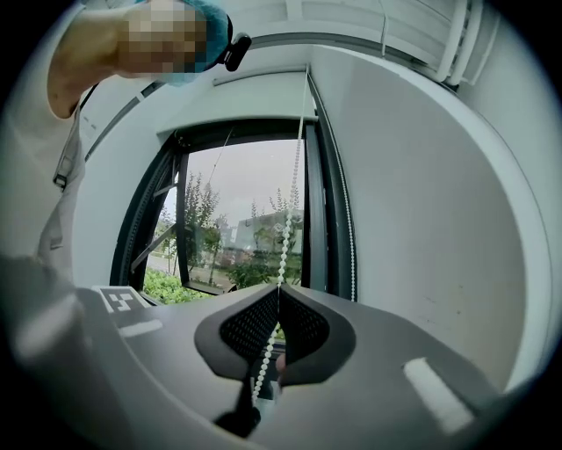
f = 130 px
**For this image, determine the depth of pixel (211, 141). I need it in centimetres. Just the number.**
53.7

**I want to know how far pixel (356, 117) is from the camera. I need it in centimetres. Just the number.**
18.9

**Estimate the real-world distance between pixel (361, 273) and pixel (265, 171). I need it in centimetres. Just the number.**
50.6

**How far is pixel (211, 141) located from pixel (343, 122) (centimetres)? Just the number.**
58.4

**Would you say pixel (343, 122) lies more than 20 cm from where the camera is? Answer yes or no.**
Yes.

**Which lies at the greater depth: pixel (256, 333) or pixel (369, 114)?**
pixel (369, 114)

